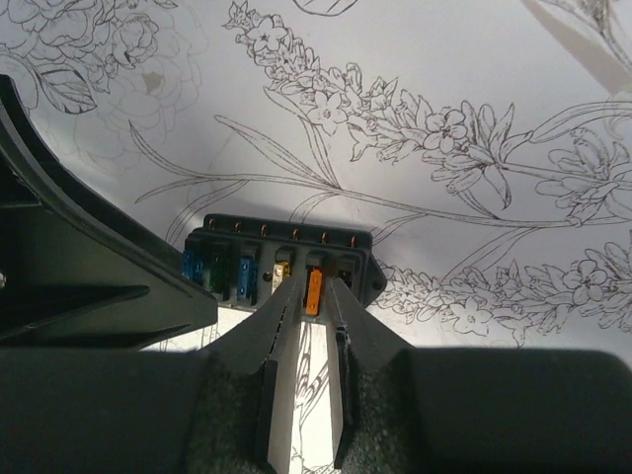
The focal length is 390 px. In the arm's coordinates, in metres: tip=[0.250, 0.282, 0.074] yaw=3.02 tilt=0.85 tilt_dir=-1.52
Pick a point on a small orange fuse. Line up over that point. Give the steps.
Small orange fuse: pixel (312, 306)
Where the gripper would land: (320, 275)
Error right in the picture ≈ -0.004 m
Error up in the picture ≈ -0.015 m
Picture right, in the arm's axes = (cos(yaw), sin(yaw)) = (cos(3.02), sin(3.02)) = (-0.993, 0.121)
Picture up, in the arm's axes = (-sin(yaw), cos(yaw)) = (-0.121, -0.993)
Move = error right * picture right + error up * picture up = -0.004 * (-0.993, 0.121) + (-0.015) * (-0.121, -0.993) = (0.006, 0.014) m
New position = tip + move = (0.250, 0.282) + (0.006, 0.014) = (0.256, 0.296) m
Length of the move = sqrt(0.006^2 + 0.014^2) = 0.015 m
Already lined up (within 0.02 m)? 0.015 < 0.02, so yes
